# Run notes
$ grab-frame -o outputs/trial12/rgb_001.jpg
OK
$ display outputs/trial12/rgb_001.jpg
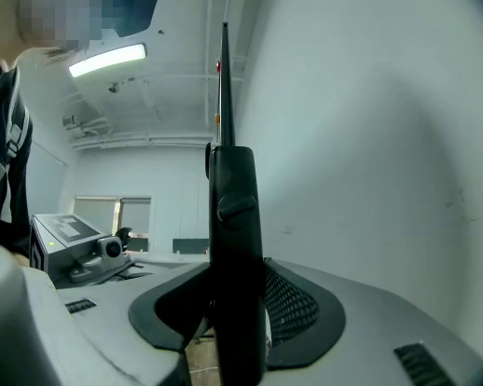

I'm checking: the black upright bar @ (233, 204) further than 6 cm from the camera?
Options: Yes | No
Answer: Yes
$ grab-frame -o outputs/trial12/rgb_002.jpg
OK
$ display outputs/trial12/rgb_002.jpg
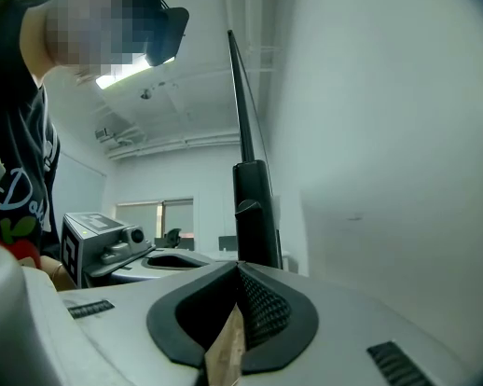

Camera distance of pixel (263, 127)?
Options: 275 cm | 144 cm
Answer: 275 cm
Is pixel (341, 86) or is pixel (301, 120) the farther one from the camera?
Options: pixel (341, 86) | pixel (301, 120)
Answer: pixel (301, 120)
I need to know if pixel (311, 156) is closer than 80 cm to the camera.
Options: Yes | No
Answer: No
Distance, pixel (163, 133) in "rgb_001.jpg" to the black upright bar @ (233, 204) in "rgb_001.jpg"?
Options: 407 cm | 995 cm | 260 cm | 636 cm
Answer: 260 cm
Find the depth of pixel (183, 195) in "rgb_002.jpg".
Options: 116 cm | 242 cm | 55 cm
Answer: 242 cm
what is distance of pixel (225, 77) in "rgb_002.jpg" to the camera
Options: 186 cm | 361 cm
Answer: 186 cm
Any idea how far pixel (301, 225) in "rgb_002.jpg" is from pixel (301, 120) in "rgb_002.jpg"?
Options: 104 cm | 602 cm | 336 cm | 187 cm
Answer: 104 cm
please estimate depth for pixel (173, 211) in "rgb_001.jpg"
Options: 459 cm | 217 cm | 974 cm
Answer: 217 cm
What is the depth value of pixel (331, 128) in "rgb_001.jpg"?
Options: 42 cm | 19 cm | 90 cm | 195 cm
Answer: 42 cm
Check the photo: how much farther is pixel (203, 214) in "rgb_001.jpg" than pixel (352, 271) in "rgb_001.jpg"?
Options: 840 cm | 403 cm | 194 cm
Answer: 194 cm
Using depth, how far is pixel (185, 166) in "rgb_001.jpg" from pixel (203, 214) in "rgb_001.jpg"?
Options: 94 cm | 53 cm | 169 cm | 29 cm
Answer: 94 cm
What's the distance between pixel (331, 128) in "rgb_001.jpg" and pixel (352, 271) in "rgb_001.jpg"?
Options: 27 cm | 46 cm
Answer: 46 cm
